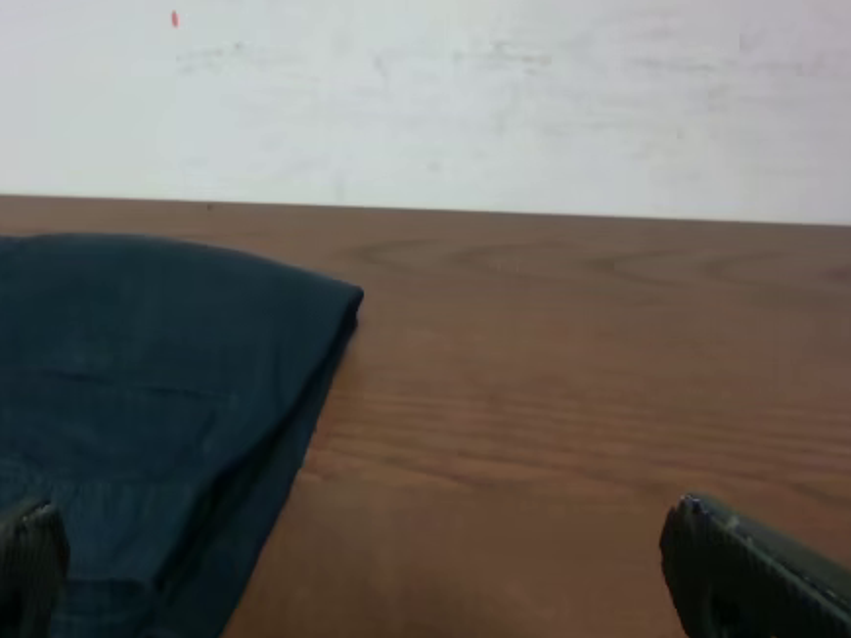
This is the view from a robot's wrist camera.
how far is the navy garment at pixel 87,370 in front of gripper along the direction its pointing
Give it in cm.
About 20.0 centimeters.

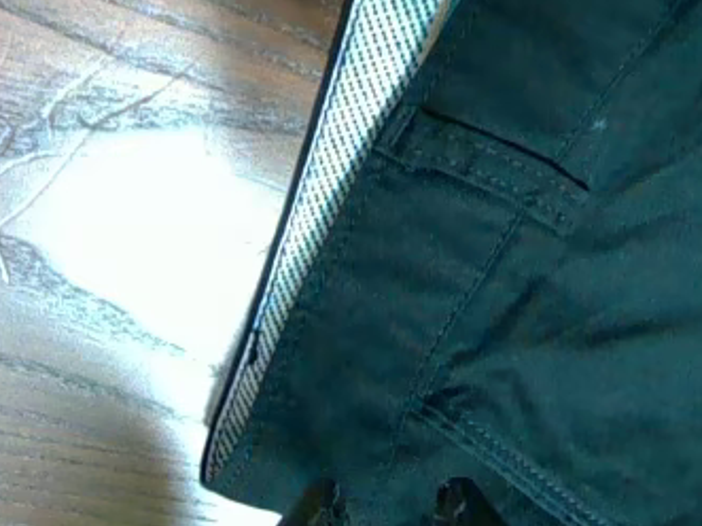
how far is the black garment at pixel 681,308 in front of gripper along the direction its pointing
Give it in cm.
About 9.2 centimeters.

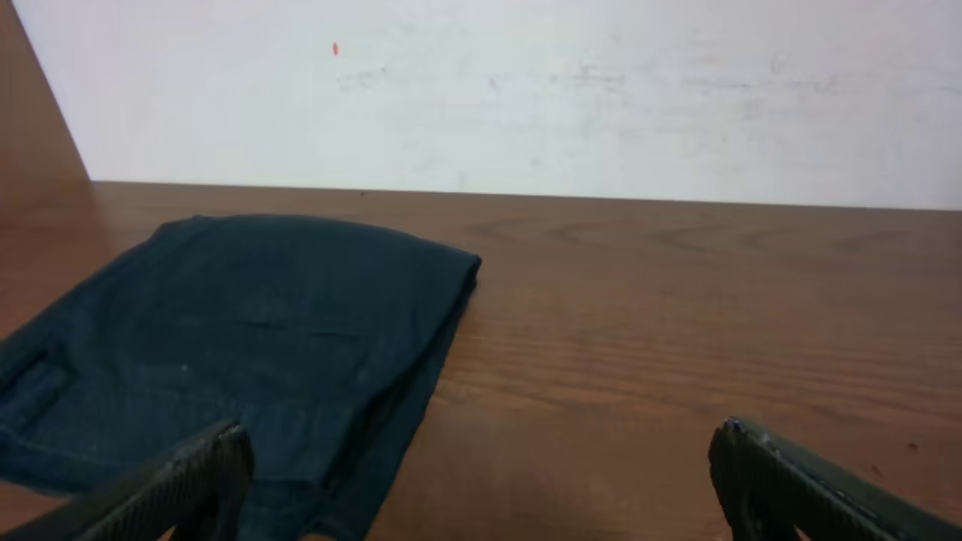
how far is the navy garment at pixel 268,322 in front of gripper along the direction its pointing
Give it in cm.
About 19.9 centimeters.

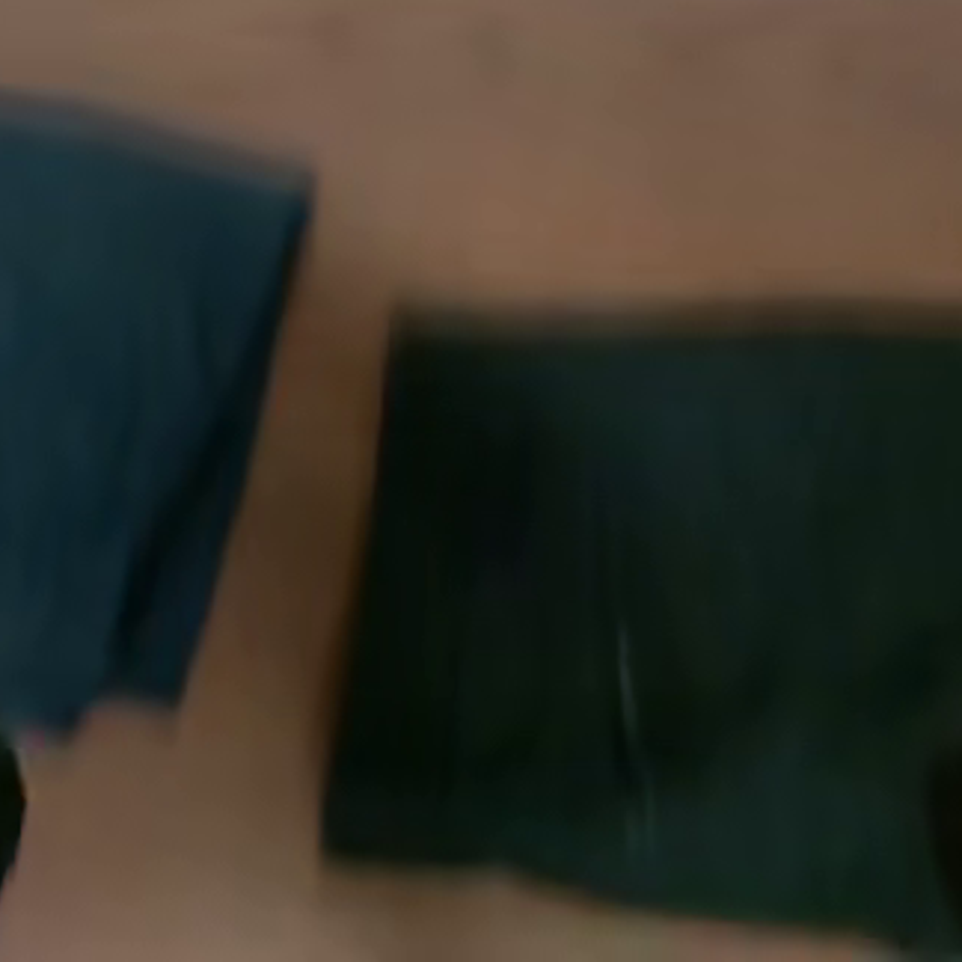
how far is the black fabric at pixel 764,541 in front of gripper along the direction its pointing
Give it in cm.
About 26.5 centimeters.

